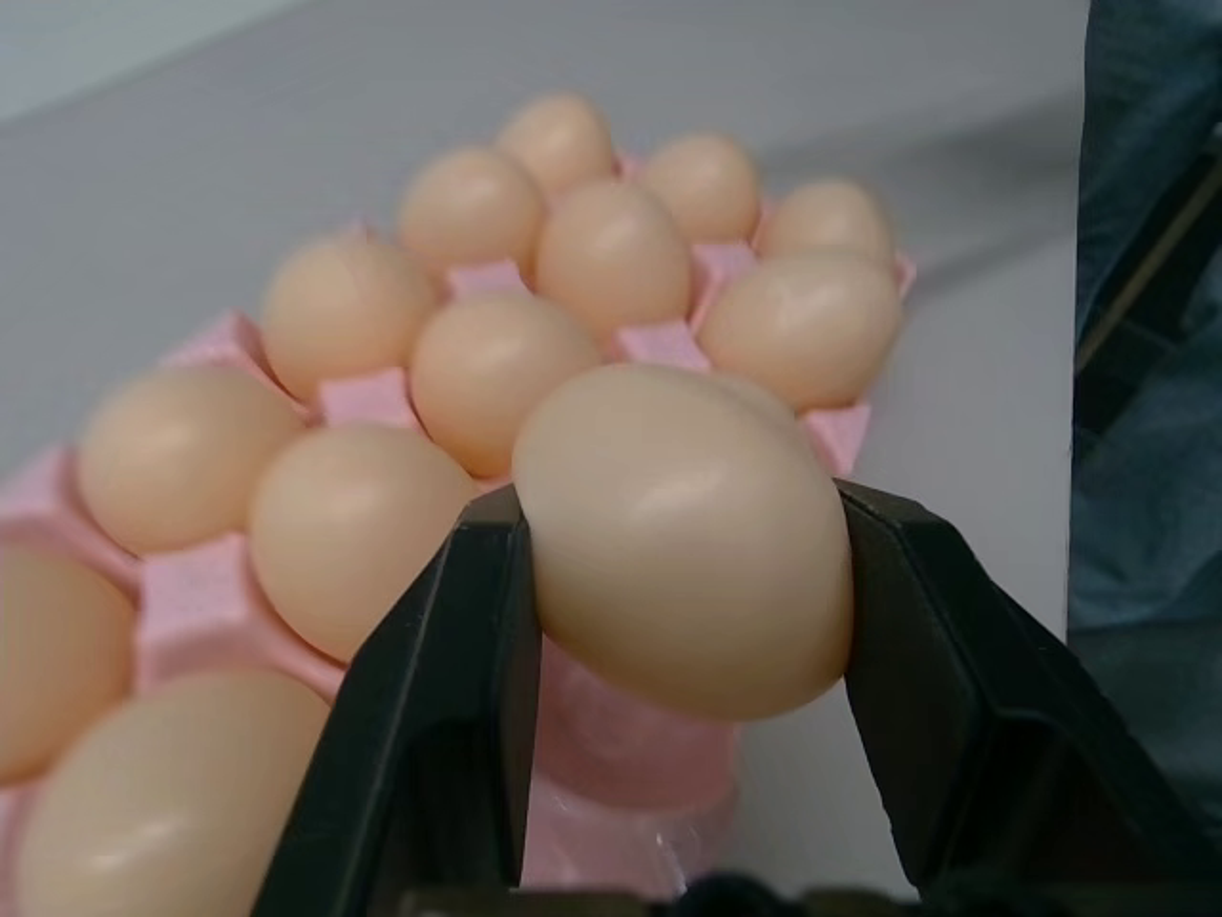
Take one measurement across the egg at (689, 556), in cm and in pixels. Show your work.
Real size ≈ 4.3 cm
Endpoints: (656, 367), (718, 717)
Size in pixels = √((718 − 656)² + (717 − 367)²) = 355 px
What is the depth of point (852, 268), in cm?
16.7
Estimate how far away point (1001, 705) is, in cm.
6.2
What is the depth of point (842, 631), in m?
0.086
